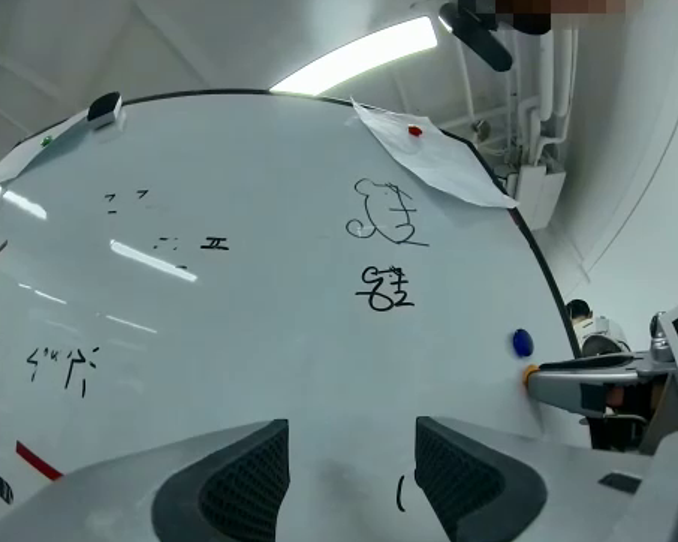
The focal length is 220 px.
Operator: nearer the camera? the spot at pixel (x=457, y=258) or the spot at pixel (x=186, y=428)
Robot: The spot at pixel (x=186, y=428), it seems.
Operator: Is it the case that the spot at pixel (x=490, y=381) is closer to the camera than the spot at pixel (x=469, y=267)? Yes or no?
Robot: Yes.
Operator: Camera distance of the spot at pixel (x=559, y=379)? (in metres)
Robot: 0.118 metres.
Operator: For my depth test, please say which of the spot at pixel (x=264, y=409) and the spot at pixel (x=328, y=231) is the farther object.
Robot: The spot at pixel (x=328, y=231) sits farther back.
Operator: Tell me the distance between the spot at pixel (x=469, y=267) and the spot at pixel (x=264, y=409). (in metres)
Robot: I get 0.235 metres.
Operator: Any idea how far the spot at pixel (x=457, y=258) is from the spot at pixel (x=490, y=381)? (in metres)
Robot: That's roughly 0.131 metres.
